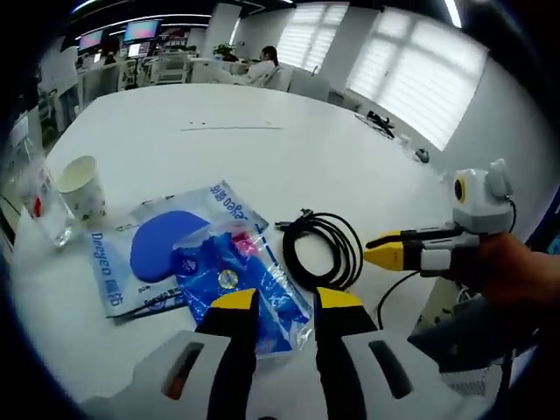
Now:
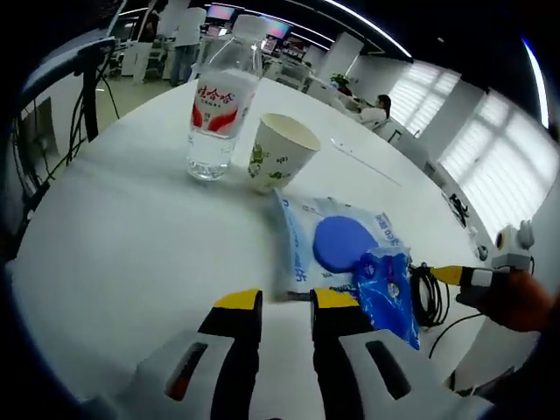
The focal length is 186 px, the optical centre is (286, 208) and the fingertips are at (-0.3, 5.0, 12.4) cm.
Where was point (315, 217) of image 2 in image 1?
[132, 231]
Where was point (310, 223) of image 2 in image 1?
[126, 241]
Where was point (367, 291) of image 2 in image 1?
[193, 291]
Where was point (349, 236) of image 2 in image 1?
[167, 234]
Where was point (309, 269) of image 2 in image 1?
[126, 289]
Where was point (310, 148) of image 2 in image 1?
[82, 186]
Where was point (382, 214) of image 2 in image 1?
[221, 183]
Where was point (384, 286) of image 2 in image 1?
[213, 278]
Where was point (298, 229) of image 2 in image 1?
[113, 254]
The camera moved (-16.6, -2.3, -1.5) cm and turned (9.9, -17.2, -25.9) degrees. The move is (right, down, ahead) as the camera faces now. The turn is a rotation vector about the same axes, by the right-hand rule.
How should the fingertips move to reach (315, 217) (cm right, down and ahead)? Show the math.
Same point in image 1: (132, 231)
Lens distortion: too large to triangulate
Estimated depth ~ 22.1 cm
Right of the camera = (x - centre x) * depth / focal length = (315 - 286) * 22.1 / 186 = 3.4 cm
Down from the camera = (y - centre y) * depth / focal length = (217 - 208) * 22.1 / 186 = 1.1 cm
From the fingertips = (right, down, depth) - fingertips = (3.4, 1.1, 22.1) - (-0.3, 5.0, 12.4) = (3.7, -3.9, 9.7) cm
Would the fingertips close on that exact spot? no
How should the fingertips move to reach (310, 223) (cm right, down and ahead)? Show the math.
Same point in image 1: (126, 241)
Lens distortion: too large to triangulate
Estimated depth ~ 21.2 cm
Right of the camera = (x - centre x) * depth / focal length = (310 - 286) * 21.2 / 186 = 2.7 cm
Down from the camera = (y - centre y) * depth / focal length = (223 - 208) * 21.2 / 186 = 1.7 cm
From the fingertips = (right, down, depth) - fingertips = (2.7, 1.7, 21.2) - (-0.3, 5.0, 12.4) = (3.0, -3.3, 8.8) cm
Would the fingertips close on that exact spot? no
